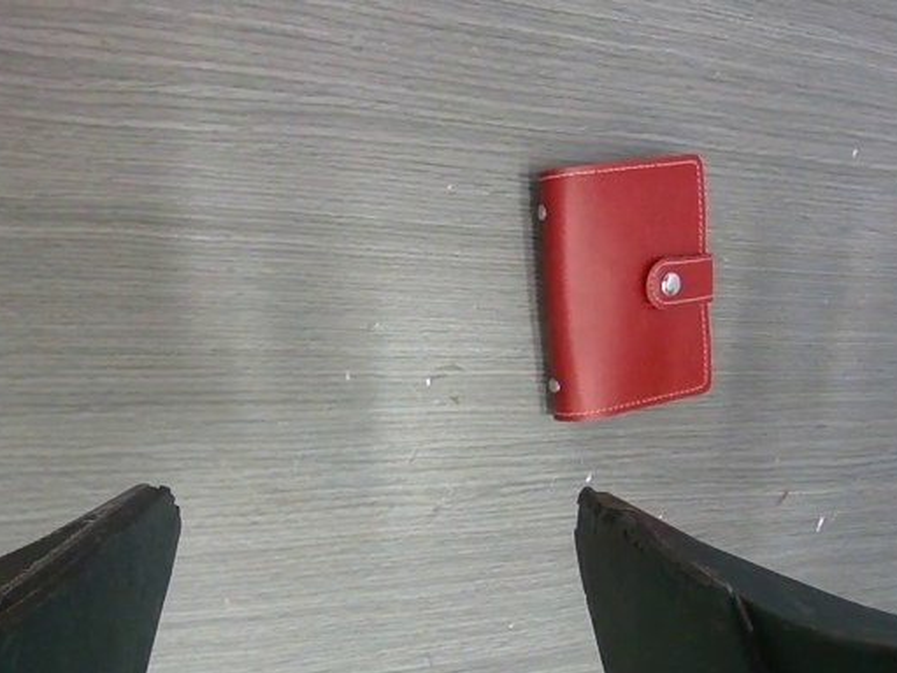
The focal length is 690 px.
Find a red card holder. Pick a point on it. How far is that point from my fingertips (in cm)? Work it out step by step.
Where the fingertips would meet: at (374, 510), depth ≈ 14.9 cm
Red card holder: at (627, 262), depth ≈ 28.5 cm
Forward = object depth - fingertip depth = 28.5 - 14.9 = 13.6 cm
Right of the fingertips ≈ 10.2 cm
Down from the fingertips ≈ -8.6 cm
Total distance = √(forward² + right² + down²) = √(13.6² + 10.2² + (-8.6)²) = 19.1 cm
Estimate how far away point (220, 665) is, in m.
0.280
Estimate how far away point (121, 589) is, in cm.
11.9
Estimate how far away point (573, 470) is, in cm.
31.8
